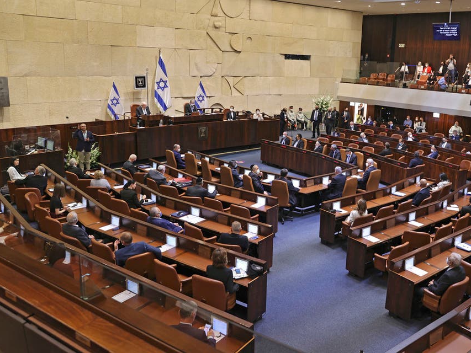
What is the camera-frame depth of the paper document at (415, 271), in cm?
664.8
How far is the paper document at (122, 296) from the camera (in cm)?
311.5
